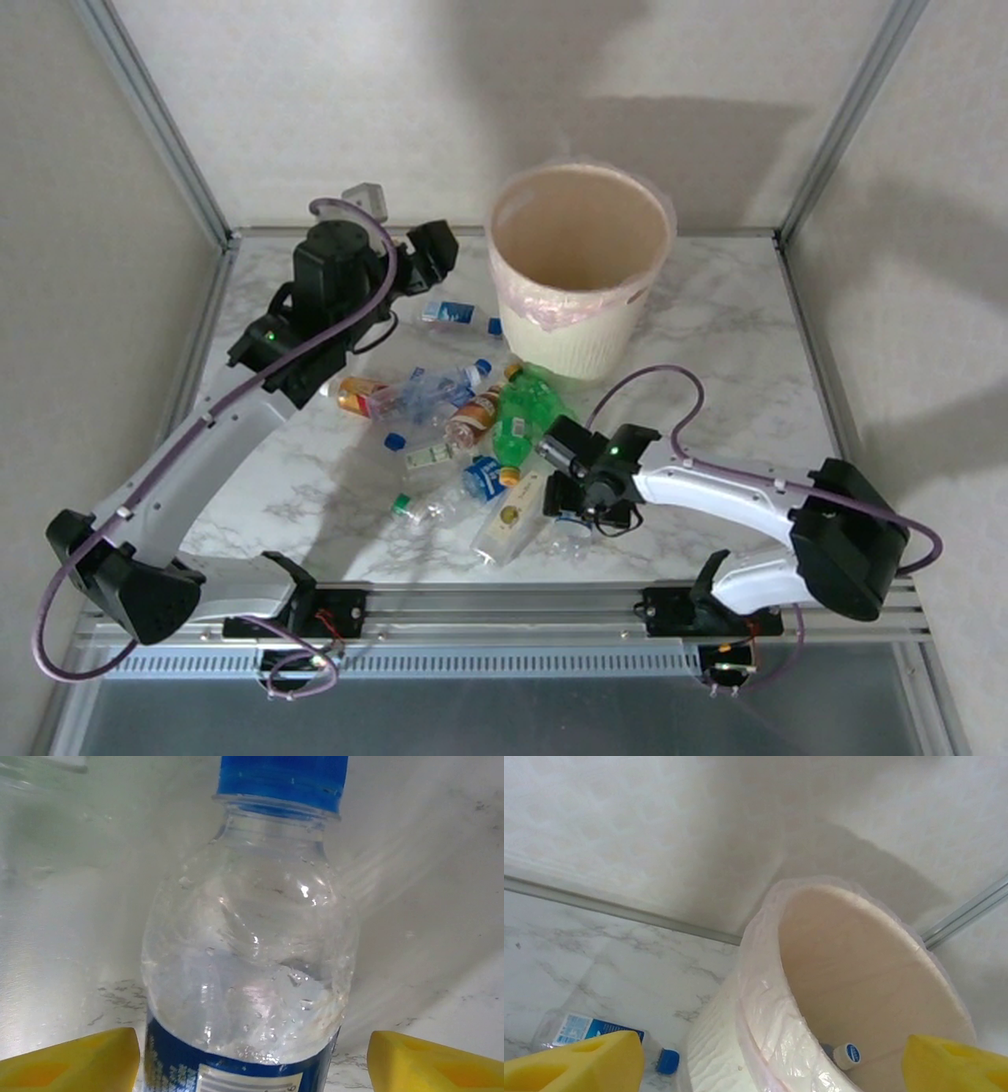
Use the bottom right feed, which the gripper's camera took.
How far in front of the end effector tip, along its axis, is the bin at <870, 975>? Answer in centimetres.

30.9 cm.

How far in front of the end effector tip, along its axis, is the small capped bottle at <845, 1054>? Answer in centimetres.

23.5 cm.

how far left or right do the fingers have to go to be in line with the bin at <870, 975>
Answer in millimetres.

Right: 134 mm.

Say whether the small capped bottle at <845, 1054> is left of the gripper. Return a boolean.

False

